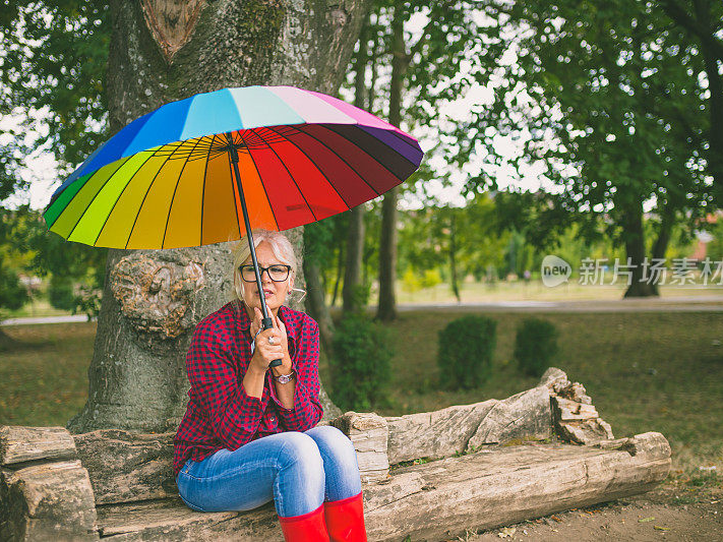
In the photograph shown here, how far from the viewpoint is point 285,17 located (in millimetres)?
3784

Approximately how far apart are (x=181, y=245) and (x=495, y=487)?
2.09 meters

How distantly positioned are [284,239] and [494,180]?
159 inches

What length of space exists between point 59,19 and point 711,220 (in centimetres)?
1168

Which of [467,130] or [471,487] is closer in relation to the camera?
[471,487]

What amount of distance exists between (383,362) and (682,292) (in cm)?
2164

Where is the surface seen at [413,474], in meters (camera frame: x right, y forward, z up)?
(0.28, 3.16, -1.08)

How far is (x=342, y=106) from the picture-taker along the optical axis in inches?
88.2

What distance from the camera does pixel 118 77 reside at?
3826 millimetres

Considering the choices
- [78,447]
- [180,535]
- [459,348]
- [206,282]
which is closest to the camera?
[180,535]

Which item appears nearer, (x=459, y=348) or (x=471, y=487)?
(x=471, y=487)

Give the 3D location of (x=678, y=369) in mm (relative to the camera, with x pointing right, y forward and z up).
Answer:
(5183, 9733, -1612)

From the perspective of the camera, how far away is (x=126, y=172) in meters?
2.60

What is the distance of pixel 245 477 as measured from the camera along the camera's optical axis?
2471mm

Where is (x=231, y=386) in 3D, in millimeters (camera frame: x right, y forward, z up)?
(-554, 2530, -493)

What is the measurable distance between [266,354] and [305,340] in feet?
1.14

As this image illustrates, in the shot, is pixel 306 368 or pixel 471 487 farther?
pixel 471 487

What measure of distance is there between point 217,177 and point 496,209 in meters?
9.66

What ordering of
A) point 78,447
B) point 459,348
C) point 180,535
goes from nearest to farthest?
point 180,535 < point 78,447 < point 459,348

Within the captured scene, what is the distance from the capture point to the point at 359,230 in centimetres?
1556

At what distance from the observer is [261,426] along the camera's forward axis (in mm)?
2632

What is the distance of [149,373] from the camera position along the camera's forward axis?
3.59m

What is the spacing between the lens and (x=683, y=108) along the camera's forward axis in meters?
8.08
